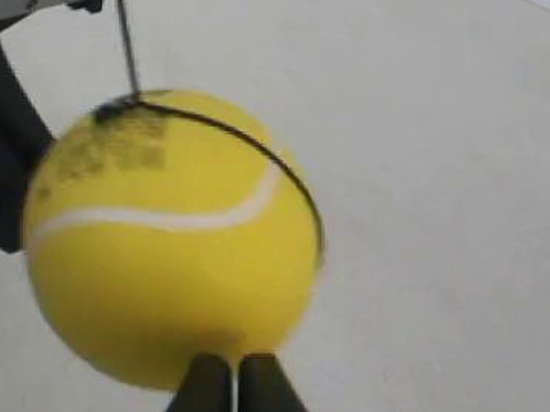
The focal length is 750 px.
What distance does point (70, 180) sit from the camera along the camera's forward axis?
11.9cm

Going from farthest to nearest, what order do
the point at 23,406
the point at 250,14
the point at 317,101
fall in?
1. the point at 250,14
2. the point at 317,101
3. the point at 23,406

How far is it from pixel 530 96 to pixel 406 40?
119 millimetres

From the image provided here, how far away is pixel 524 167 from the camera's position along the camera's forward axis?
433 mm

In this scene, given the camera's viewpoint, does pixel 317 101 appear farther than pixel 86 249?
Yes

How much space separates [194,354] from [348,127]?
36.5cm

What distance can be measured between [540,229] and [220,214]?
0.991 ft

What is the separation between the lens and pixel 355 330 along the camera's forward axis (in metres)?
0.32

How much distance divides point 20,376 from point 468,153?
0.912 ft

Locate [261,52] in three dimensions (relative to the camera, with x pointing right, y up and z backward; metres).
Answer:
(-0.010, 0.115, -0.565)

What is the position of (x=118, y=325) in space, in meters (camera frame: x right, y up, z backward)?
(-0.025, -0.019, -0.116)

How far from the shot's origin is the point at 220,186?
0.390ft

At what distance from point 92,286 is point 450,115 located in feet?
1.31

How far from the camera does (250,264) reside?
0.12 metres

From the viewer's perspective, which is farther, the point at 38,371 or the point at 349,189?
the point at 349,189

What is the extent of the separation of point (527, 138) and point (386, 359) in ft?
0.69

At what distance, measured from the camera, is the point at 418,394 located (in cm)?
29.5

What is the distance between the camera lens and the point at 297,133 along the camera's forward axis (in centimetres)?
46.4

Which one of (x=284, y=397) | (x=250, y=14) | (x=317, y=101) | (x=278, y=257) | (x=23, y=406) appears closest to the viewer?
(x=284, y=397)

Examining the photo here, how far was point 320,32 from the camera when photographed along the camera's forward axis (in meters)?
0.60

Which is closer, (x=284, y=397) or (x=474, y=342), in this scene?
(x=284, y=397)

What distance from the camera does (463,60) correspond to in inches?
21.73

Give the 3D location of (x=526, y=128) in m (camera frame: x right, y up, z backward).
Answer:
(0.154, 0.047, -0.469)
